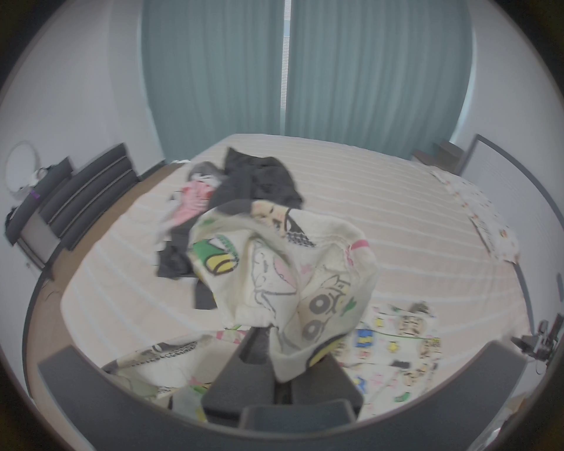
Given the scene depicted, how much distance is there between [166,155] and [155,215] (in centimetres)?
193.7

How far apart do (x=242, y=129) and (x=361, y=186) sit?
50.72 inches

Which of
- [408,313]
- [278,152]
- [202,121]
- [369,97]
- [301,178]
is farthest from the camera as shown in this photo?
[202,121]

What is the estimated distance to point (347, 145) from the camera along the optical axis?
3.169 feet

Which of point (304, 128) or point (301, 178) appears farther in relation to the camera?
point (304, 128)

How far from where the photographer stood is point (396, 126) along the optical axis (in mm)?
976

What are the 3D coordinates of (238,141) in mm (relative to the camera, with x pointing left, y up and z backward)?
(294, 584, -960)

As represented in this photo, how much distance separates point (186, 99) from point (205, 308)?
1.890 metres

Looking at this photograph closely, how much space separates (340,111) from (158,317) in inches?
62.28

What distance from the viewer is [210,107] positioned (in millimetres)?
1182

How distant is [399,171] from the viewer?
712mm

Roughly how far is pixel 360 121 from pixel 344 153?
570 millimetres

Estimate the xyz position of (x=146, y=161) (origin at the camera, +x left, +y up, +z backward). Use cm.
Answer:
(172.8, 82.6, -146.9)

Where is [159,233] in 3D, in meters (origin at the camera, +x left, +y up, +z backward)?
(0.288, -0.019, -0.302)

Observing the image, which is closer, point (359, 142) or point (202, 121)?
point (359, 142)

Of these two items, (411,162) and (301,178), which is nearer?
(301,178)

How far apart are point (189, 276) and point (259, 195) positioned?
253mm

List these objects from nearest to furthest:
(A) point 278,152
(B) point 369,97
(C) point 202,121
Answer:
(A) point 278,152
(B) point 369,97
(C) point 202,121

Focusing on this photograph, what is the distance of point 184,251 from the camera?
25.7cm

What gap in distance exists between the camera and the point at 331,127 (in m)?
1.150

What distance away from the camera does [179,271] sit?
0.918ft

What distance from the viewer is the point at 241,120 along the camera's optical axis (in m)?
1.253

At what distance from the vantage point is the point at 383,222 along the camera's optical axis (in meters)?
0.422
